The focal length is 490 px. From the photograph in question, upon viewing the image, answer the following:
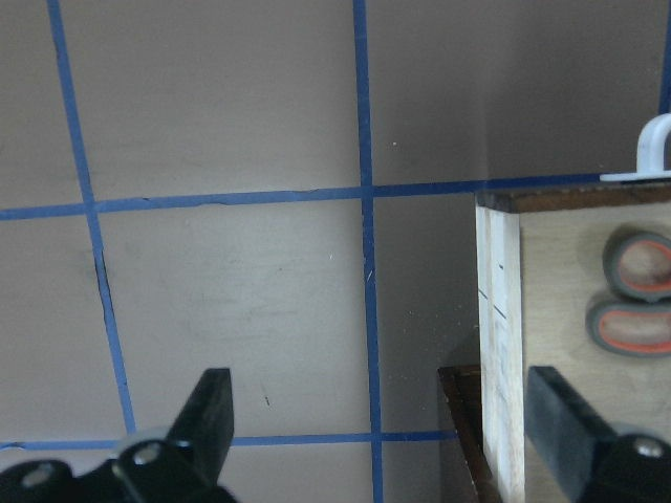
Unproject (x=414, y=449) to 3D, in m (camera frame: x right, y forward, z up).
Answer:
(0.068, 0.471, -0.191)

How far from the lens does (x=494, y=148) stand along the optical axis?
0.40 m

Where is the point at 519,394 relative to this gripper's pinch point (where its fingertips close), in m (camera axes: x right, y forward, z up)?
(0.084, 0.108, -0.040)

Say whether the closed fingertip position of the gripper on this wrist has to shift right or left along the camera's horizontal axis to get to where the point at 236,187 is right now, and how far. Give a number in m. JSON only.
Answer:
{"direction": "left", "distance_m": 0.101}

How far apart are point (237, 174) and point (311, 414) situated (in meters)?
0.23

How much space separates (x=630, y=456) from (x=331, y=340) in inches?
14.17

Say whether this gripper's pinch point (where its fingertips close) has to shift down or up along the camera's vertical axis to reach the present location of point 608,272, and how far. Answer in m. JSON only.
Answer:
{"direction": "up", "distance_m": 0.025}

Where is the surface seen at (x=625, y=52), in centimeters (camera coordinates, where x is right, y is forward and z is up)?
(21.7, 37.6, 15.2)

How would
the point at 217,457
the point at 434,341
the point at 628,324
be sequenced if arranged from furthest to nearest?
the point at 434,341 → the point at 628,324 → the point at 217,457

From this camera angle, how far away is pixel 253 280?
1.415ft

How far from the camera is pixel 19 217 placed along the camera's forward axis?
42.2cm

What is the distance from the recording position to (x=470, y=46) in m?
0.38

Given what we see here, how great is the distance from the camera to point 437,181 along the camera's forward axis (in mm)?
405

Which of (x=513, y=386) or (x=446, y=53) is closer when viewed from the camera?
(x=513, y=386)

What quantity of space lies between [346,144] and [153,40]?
0.17 m

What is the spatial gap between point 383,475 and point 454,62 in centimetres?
38.3

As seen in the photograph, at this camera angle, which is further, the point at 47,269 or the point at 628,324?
the point at 47,269

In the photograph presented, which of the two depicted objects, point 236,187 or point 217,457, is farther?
point 236,187

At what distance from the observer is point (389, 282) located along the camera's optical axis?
429 millimetres

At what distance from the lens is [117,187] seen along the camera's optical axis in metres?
0.41

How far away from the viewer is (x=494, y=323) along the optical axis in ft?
0.94

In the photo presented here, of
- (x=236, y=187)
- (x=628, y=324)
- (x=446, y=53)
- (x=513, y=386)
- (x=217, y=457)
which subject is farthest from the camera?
(x=236, y=187)

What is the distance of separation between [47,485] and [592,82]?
1.387ft

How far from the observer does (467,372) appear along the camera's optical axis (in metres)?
0.43

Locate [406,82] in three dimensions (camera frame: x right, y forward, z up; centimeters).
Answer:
(4.9, 38.6, 13.2)

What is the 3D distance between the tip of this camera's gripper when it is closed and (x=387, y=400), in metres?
0.32

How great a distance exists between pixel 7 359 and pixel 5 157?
0.19 meters
